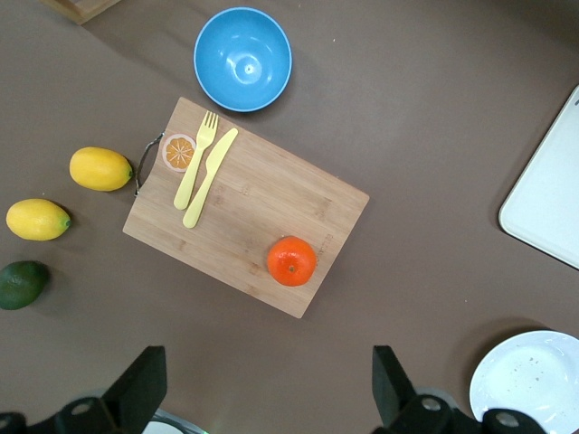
**What is the depth value of the surface at (84, 63)? Report lengths in centimeters. Number only.**
52.6

**Is it the surface at (220, 65) or the surface at (52, 268) that's farther from the camera?**
surface at (52, 268)

**The surface at (396, 401) — depth? Report lengths in centimeters. Number only.**
11.4

**what is distance of the surface at (354, 87) to the camera
Report lengths in centimeters. Number only.**
53.3

**What distance separates the surface at (507, 201) from the camera? Report lengths in centimeters. Number only.**
56.3

**Please estimate how far the surface at (52, 268) lies from the surface at (354, 87). Report lengths in centimeters. Number only.**
57.8

**How far off is the surface at (229, 240) from whoever took this picture? Report lengths in centimeters. Number only.**
57.0

